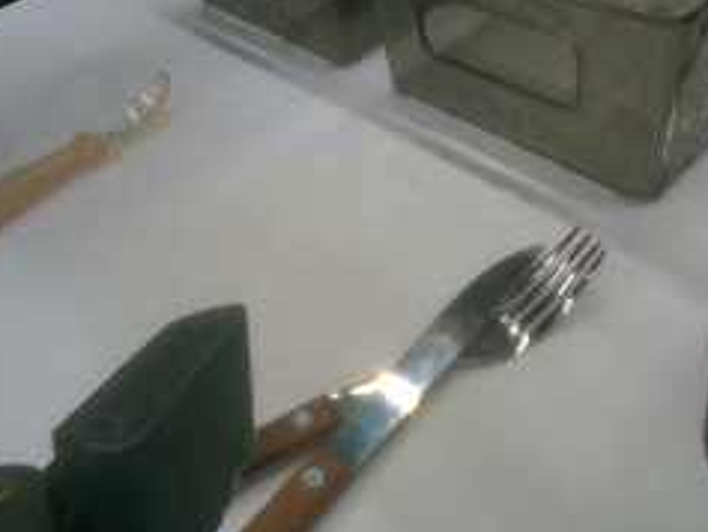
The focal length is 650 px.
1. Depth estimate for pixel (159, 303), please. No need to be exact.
27 cm
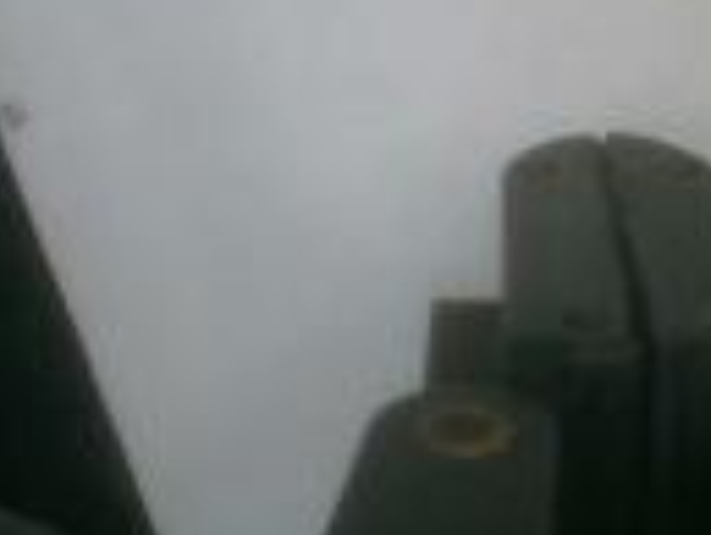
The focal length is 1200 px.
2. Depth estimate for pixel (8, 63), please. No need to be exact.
13 cm
